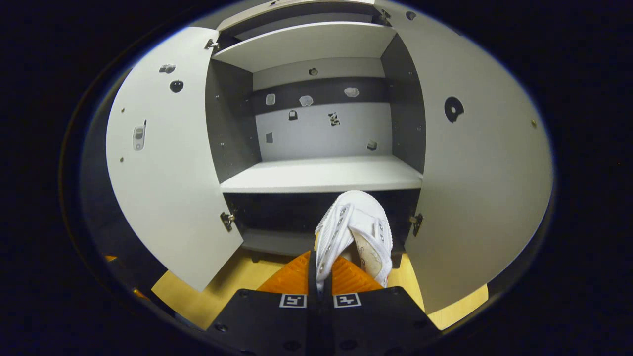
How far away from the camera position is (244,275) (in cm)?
38.3

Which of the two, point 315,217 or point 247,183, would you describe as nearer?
point 247,183

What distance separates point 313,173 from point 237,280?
449 millimetres

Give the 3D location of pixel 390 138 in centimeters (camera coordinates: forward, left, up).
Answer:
(49.2, -26.1, 17.5)

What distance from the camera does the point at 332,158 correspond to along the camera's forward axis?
533 millimetres

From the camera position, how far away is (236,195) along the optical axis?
1.326 feet

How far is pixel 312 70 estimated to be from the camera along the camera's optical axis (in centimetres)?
42.8

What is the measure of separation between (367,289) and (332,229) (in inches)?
2.70

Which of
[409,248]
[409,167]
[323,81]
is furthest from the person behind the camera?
[323,81]

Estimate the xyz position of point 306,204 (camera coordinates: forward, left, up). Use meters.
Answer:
(0.590, 0.039, -0.098)

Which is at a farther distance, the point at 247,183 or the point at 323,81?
the point at 323,81

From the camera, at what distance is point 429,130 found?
0.214 metres

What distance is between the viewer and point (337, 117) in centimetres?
49.5

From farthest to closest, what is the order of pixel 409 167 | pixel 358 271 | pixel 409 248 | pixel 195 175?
pixel 409 167 > pixel 409 248 > pixel 195 175 > pixel 358 271

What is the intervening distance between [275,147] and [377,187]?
422 mm

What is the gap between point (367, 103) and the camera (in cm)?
45.8

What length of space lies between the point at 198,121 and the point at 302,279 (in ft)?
1.244

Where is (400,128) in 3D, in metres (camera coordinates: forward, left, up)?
(0.396, -0.247, 0.179)

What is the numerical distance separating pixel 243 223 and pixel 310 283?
0.408m

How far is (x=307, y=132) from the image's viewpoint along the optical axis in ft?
1.734

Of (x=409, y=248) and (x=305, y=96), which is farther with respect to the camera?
(x=305, y=96)

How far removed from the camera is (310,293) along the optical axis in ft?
0.238

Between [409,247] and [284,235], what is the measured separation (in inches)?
13.32
